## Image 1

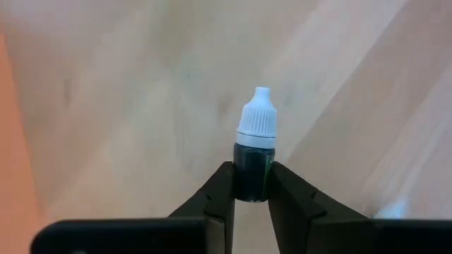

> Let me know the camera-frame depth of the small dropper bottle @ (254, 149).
9.2 centimetres
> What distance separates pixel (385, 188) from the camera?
14.4 centimetres
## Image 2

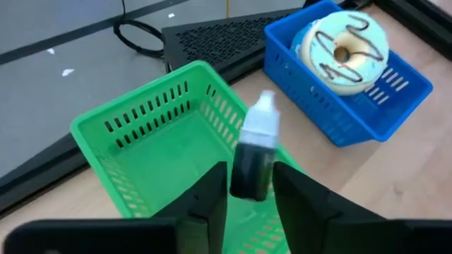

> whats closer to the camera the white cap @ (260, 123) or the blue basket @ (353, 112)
the white cap
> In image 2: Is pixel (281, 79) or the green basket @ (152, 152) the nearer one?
the green basket @ (152, 152)
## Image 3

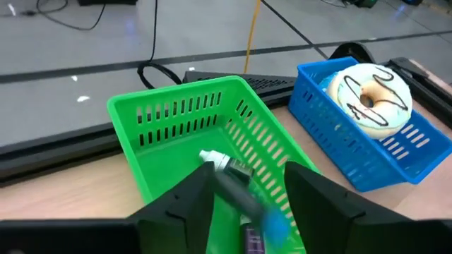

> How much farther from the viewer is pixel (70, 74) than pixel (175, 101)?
106.8 centimetres
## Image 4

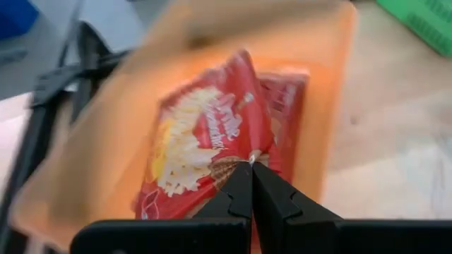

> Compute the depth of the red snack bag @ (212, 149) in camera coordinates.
15.0 centimetres
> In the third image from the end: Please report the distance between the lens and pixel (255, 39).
68.8 centimetres
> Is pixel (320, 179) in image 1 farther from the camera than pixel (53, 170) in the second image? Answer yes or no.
no
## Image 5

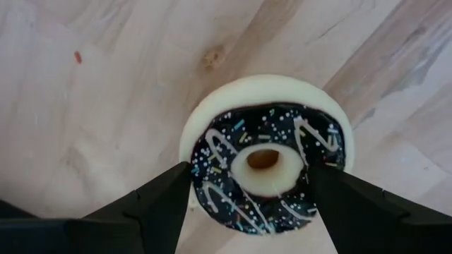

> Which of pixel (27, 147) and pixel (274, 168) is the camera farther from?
pixel (27, 147)
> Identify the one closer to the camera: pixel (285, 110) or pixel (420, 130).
pixel (285, 110)
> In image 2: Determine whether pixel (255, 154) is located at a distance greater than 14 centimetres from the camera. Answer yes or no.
no
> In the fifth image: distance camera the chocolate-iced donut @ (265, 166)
11.2 centimetres
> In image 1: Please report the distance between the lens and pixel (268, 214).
13.9 centimetres
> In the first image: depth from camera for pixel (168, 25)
15.3 centimetres
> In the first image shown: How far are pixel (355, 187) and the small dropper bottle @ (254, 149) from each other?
9.2 centimetres
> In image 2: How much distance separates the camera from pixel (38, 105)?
102.4 centimetres
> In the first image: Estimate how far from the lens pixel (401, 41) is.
15.8 centimetres
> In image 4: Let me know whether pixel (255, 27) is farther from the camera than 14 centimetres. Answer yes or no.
yes
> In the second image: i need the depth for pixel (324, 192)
7.3 centimetres
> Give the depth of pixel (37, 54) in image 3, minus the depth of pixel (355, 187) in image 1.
112.7 centimetres
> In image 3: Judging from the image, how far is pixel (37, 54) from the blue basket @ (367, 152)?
166.3 centimetres
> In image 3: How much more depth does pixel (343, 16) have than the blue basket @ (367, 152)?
294.0 centimetres
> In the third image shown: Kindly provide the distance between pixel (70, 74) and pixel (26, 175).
135.5 centimetres
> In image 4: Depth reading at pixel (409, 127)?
19.6 centimetres
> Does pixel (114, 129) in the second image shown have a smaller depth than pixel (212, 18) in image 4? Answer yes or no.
yes
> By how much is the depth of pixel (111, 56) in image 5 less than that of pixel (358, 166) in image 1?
3.0 centimetres
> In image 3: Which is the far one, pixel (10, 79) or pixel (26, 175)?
pixel (10, 79)
